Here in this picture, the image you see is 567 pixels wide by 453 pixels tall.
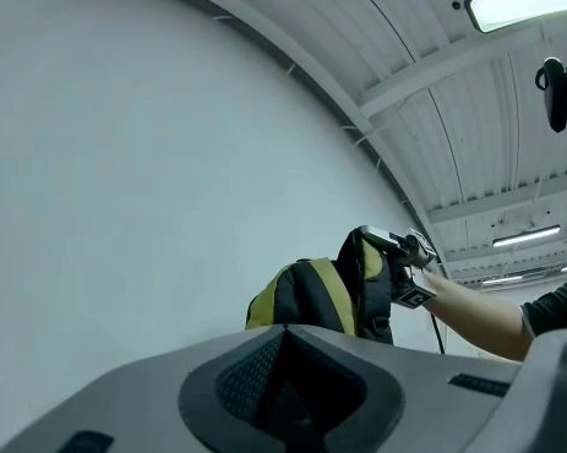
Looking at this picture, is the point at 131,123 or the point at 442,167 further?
the point at 442,167

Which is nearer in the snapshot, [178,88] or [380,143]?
[178,88]

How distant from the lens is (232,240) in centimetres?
51.9

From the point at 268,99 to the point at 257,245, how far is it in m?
0.71

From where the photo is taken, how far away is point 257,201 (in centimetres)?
61.5

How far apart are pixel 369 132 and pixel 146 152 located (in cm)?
138.7

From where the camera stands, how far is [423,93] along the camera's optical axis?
1.00 meters

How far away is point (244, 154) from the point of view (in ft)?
2.05

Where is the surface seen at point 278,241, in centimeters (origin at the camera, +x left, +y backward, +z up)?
(1.7, -62.8, -5.2)

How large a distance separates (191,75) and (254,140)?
353 millimetres

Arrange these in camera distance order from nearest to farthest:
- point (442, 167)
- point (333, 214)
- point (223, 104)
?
1. point (223, 104)
2. point (333, 214)
3. point (442, 167)

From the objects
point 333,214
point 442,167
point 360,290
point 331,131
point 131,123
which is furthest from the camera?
point 442,167

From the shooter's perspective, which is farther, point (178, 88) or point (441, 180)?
point (441, 180)

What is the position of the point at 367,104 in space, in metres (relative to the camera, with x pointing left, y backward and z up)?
(-0.563, -1.064, 0.830)

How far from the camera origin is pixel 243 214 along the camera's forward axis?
0.56 meters

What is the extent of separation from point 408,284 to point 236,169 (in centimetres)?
57.6

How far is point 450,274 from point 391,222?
175.29 inches

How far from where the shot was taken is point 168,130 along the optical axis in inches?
18.18

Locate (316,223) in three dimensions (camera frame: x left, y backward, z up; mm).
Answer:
(-142, -788, 14)

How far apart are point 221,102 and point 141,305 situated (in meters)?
0.70

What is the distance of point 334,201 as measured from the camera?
3.038ft

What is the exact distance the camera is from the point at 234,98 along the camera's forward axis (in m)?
0.66

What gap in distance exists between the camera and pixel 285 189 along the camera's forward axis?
2.358 ft
